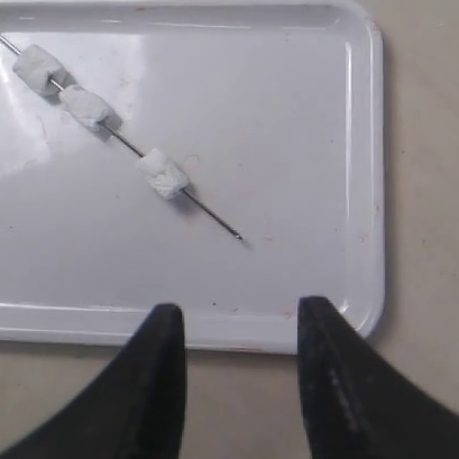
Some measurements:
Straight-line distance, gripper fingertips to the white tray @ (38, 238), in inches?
8.6 in
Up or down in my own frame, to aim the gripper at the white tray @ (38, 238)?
down
